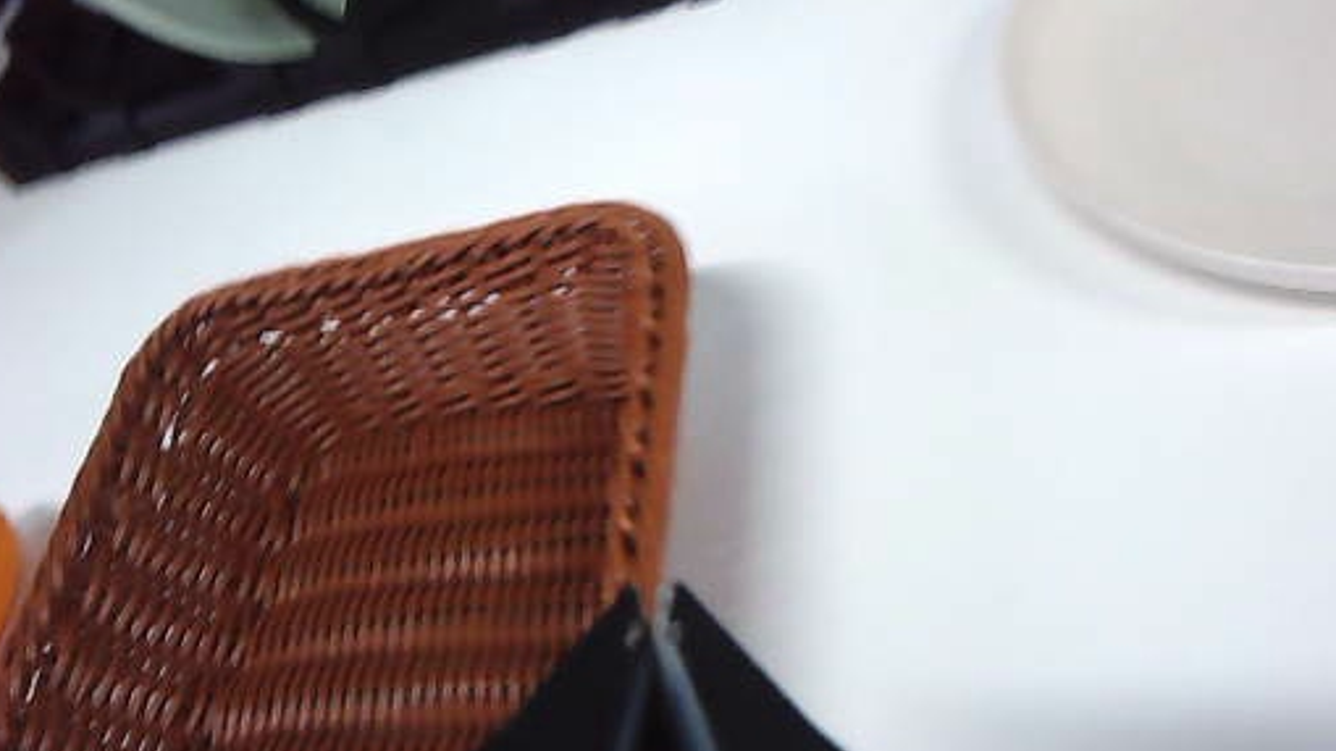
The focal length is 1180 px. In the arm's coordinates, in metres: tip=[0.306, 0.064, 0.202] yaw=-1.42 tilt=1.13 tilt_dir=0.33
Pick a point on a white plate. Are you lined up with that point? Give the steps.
White plate: at (1269, 40)
Spot straight below the gripper: below the image
Gap right in the image ~ 0.145 m
Gap up in the image ~ 0.263 m
Image right, in the arm's axes = (cos(yaw), sin(yaw)) = (cos(-1.42), sin(-1.42)) = (0.150, -0.989)
Image up, in the arm's axes = (-sin(yaw), cos(yaw)) = (0.989, 0.150)
Move = gap right * image right + gap up * image up = 0.145 * (0.150, -0.989) + 0.263 * (0.989, 0.150) = (0.282, -0.104) m
New position = tip + move = (0.306, 0.064) + (0.282, -0.104) = (0.588, -0.040) m
Distance to move = sqrt(0.282**2 + (-0.104)**2) = 0.301 m
Lined up (within 0.02 m)? 0.301 >= 0.02, so no
